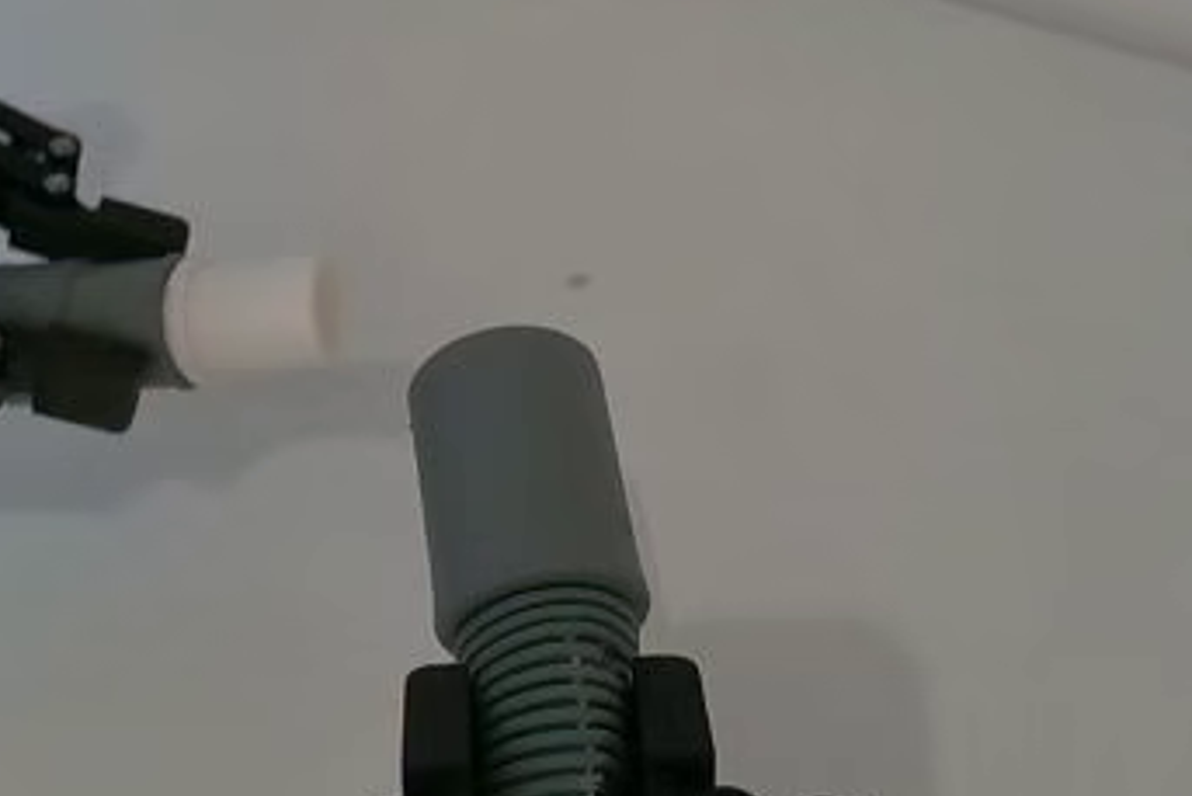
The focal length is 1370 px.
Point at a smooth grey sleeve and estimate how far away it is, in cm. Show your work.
Position in the image: (529, 477)
Edge pixels: (422, 496), (619, 471)
Apparent span = √((619 - 422)² + (496 - 471)²) = 199 px
Physical span ≈ 2.6 cm
Depth = focal length × physical span / apparent span = 1370 × 2.6 / 199 = 17.9 cm
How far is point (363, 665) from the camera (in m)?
0.282
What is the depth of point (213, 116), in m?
0.427
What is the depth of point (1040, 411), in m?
0.322
